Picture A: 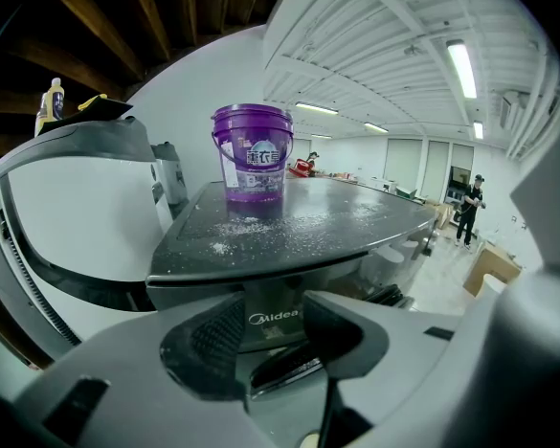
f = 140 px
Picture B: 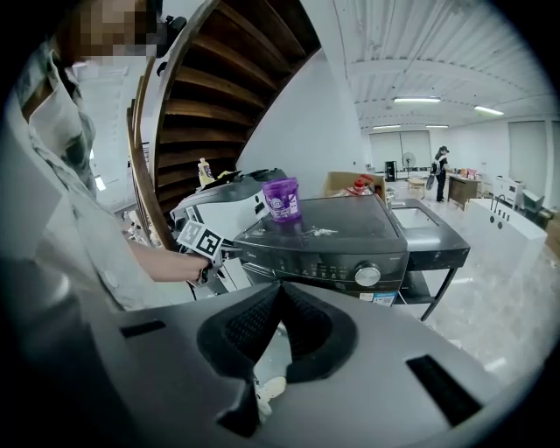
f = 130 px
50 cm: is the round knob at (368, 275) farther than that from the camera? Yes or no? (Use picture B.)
No
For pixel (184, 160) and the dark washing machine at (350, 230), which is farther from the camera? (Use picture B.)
Pixel (184, 160) is more distant.
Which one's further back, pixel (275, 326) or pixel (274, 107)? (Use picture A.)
Looks like pixel (274, 107).
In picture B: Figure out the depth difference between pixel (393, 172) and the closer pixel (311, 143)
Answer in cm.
I'd say 290.3 cm.
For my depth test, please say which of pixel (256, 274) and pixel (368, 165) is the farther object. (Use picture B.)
Pixel (368, 165).
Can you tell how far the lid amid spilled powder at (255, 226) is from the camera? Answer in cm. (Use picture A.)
It's about 18.3 cm away.
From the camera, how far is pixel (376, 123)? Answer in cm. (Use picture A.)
Pixel (376, 123) sits about 389.5 cm away.
